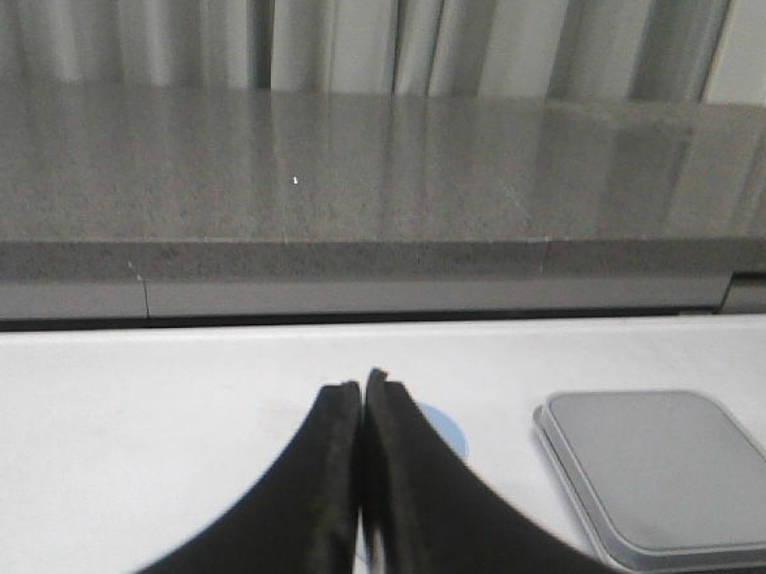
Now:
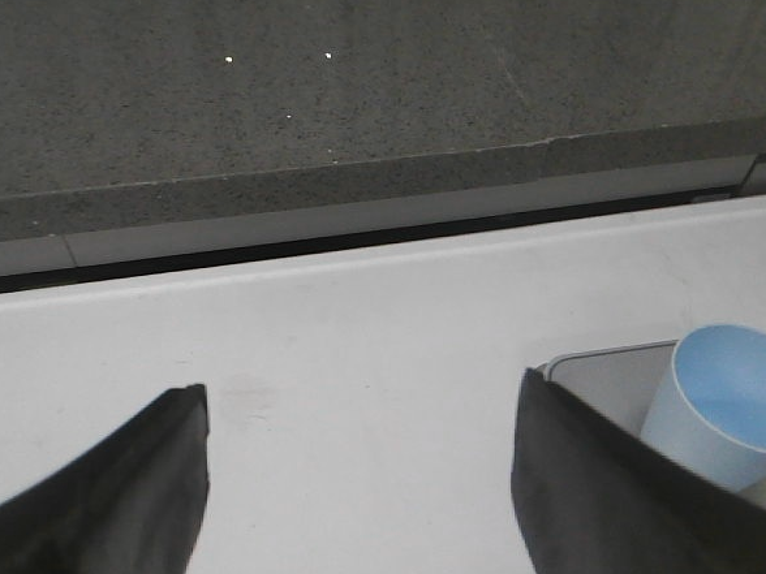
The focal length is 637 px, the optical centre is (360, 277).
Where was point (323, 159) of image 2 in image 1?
[364, 236]
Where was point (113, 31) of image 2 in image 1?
[206, 159]
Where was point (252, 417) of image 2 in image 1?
[287, 429]
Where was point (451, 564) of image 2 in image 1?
hidden
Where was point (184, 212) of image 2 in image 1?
[248, 269]
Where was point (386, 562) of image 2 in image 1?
hidden
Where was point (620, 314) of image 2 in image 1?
[616, 385]
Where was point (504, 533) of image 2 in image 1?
hidden
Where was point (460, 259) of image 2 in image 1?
[474, 338]
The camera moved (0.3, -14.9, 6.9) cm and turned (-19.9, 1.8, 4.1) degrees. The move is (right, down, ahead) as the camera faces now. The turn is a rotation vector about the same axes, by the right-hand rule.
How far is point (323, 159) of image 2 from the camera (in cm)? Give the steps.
In image 1: (364, 236)
Lens distortion: small
With the camera's turn undone = (364, 236) rotated by (19.9, -1.8, -4.1) degrees = (332, 0)
Shift in y = 0 - 159 = -159 px
Pixels from centre = 0 - 277 = -277 px
Depth = (focal length × move down - pixels from centre × move ahead) / shift = (637 × (-14.9) - (-277) × 6.9) / (-159) = (-9491.3 - (-1911.3)) / (-159) = -7580 / (-159) = 47.7 cm
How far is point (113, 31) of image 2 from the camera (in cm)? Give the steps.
In image 1: (206, 159)
Lens distortion: small
With the camera's turn undone = (206, 159) rotated by (19.9, -1.8, -4.1) degrees = (144, -84)
Shift in y = -84 - 31 = -115 px
Pixels from centre = -84 - 277 = -361 px
Depth = (focal length × move down - pixels from centre × move ahead) / shift = (637 × (-14.9) - (-361) × 6.9) / (-115) = (-9491.3 - (-2490.9)) / (-115) = -7000.4 / (-115) = 60.9 cm
